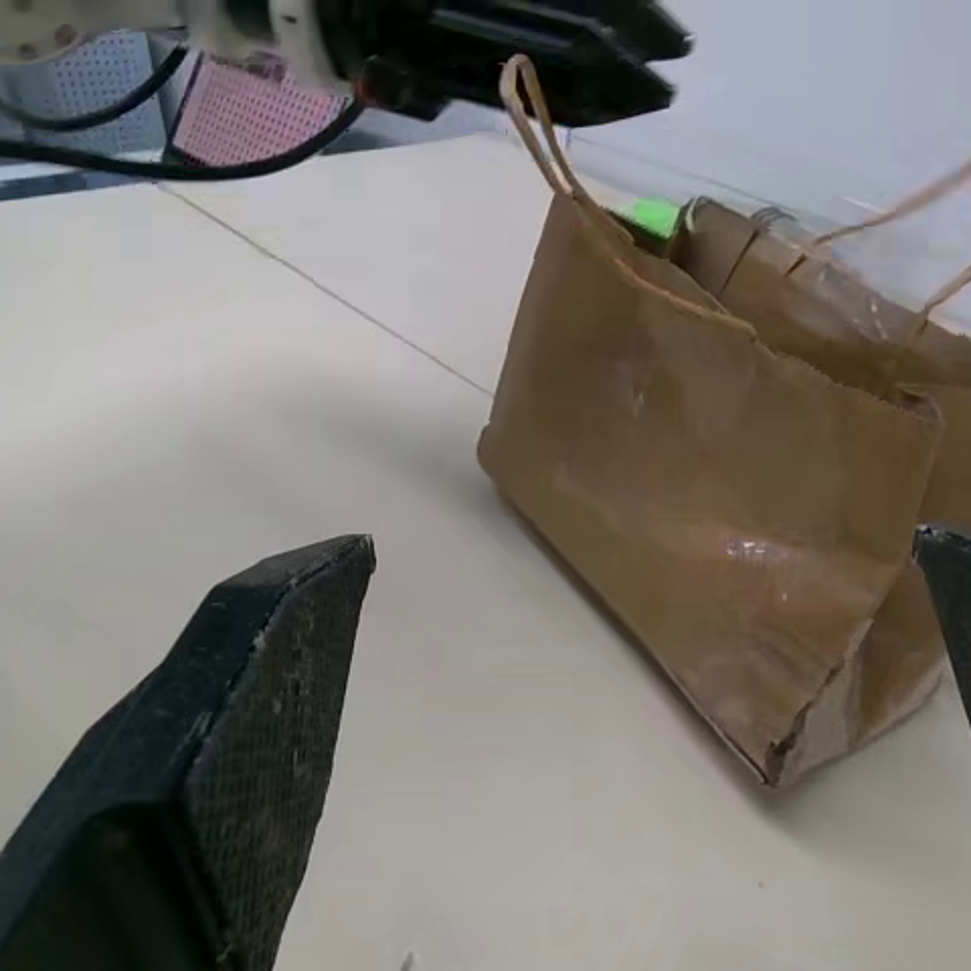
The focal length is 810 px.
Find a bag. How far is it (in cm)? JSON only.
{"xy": [731, 474], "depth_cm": 26.3}
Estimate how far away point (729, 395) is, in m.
0.26
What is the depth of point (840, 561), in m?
0.24
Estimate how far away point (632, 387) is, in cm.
29.0
